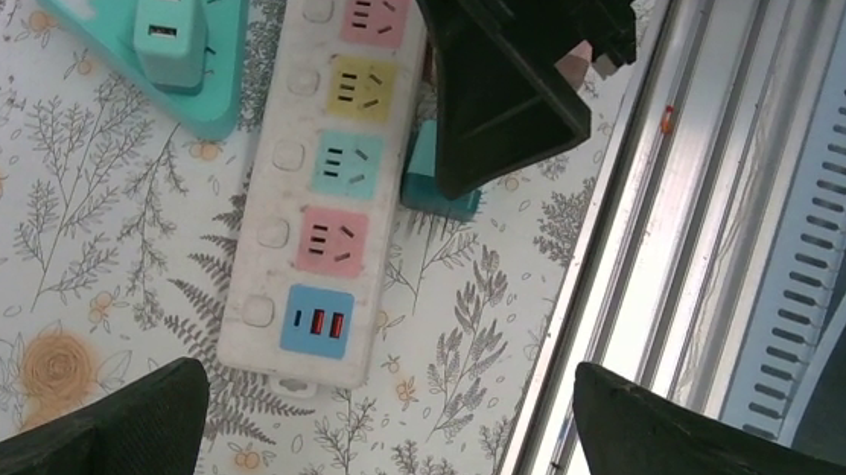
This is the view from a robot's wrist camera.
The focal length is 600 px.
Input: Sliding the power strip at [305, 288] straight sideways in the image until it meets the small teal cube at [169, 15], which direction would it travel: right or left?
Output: left
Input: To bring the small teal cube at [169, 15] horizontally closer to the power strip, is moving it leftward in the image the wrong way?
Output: yes
